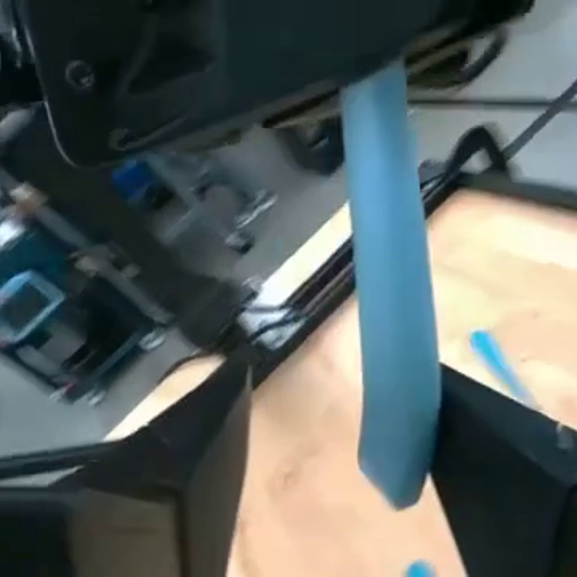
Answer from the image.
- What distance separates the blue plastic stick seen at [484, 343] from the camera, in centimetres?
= 51.0
